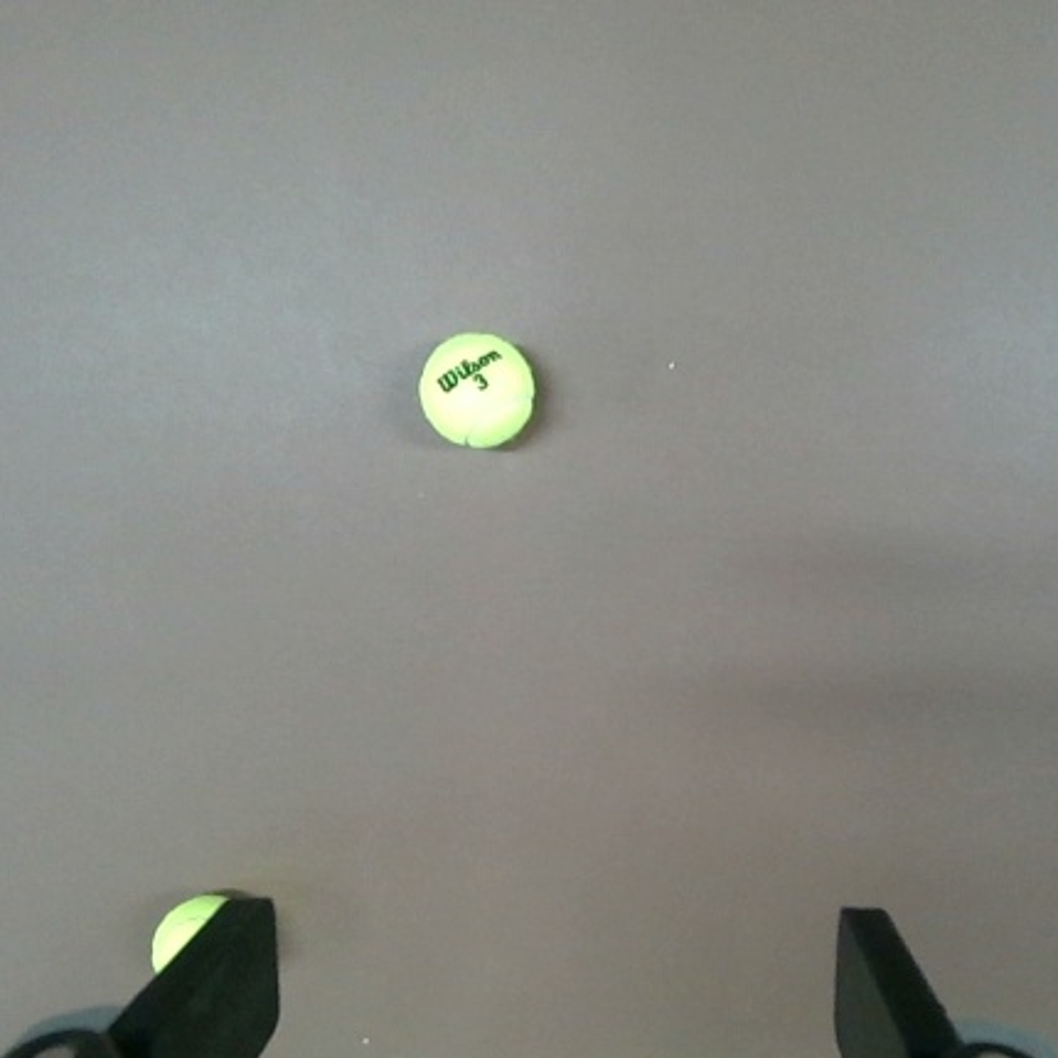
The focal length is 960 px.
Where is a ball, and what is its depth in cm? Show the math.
Pixel: (476, 382)
Edges: (419, 389), (532, 389)
Size in pixels = 532 - 419 = 113 px
True size: about 6.7 cm
Distance from the camera = focal length * true size / size in pixels = 960 * 6.7 / 113 = 56.9 cm
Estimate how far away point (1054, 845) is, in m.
0.677
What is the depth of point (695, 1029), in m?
0.701
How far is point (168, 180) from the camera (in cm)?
59.2
